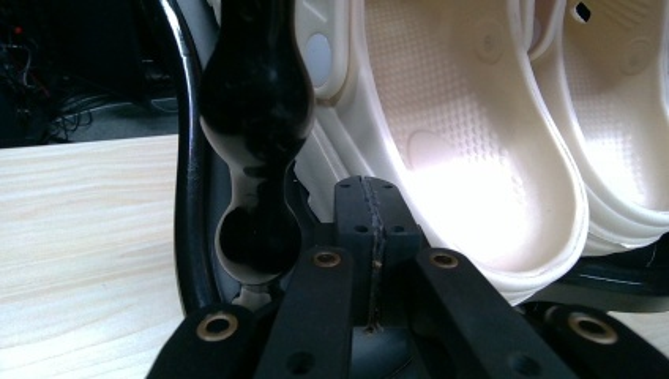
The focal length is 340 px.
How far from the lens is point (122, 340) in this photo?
21.8 cm

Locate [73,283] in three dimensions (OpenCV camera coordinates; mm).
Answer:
(-188, 67, 245)

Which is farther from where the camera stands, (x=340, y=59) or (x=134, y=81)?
(x=134, y=81)

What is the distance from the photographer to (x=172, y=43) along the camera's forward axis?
6.20 inches

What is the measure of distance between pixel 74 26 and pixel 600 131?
6.051 feet

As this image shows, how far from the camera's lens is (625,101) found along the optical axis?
0.18 meters

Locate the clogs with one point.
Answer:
(464,133)

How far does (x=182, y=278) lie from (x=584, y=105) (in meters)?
0.21

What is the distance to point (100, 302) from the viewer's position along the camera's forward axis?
0.24m

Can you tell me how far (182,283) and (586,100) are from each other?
0.696 ft

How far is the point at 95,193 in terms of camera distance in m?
0.32

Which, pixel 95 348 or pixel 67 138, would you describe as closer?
pixel 95 348

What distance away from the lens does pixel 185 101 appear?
14.5cm

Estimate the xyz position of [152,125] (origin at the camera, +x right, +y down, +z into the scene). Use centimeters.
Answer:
(-83.0, -29.3, 155.1)

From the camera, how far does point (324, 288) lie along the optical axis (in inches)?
2.48

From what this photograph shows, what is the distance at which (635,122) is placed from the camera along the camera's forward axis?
0.565ft

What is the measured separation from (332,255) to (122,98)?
184.3 cm

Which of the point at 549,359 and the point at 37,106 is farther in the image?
the point at 37,106
